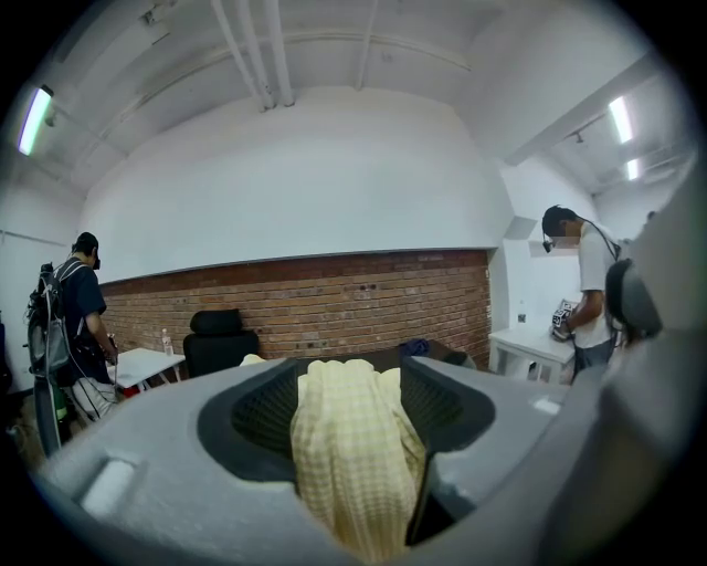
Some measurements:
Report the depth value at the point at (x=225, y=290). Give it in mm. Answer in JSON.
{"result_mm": 1027}
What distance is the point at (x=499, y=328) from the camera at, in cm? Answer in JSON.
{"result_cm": 115.3}
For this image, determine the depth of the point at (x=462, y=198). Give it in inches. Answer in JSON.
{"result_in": 43.3}
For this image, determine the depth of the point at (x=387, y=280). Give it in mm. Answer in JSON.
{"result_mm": 1148}
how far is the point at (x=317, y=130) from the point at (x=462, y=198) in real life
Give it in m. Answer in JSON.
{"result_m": 1.231}
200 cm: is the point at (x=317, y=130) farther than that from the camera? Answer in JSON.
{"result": false}
